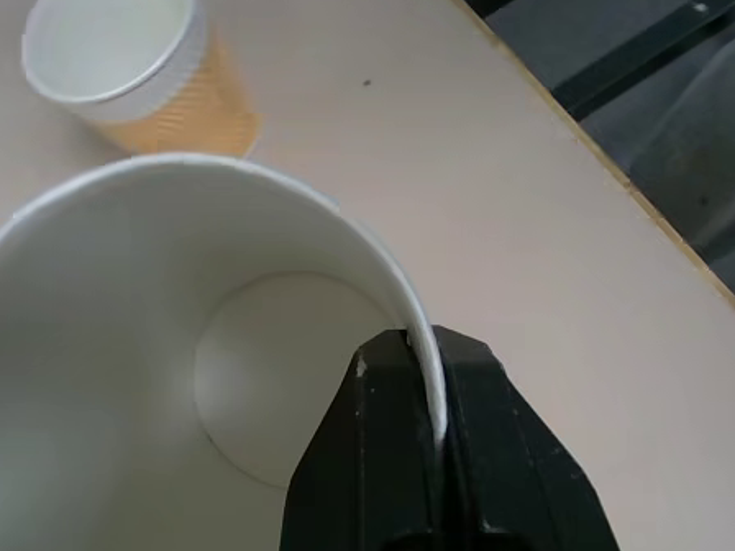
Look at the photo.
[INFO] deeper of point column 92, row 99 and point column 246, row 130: Point column 246, row 130
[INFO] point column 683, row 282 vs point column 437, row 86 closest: Point column 683, row 282
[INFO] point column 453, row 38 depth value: 29.9 centimetres
